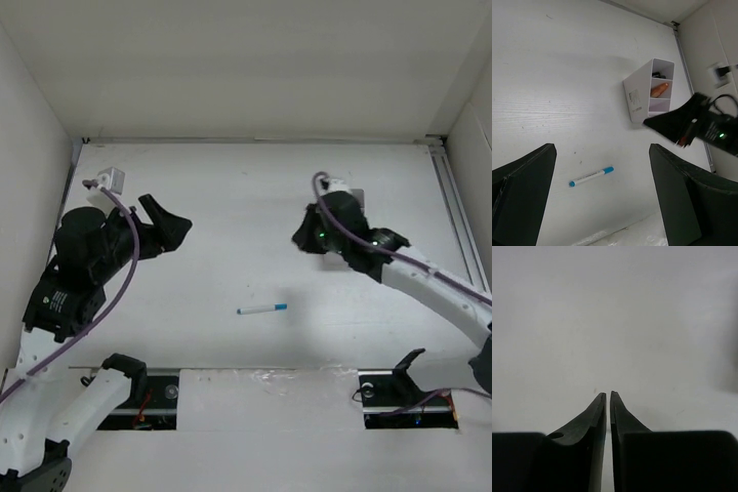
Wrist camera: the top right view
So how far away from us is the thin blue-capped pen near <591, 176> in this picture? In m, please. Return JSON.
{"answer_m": 0.482}
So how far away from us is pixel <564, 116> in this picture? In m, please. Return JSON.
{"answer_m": 0.486}
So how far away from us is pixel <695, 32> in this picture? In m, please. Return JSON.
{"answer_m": 0.895}
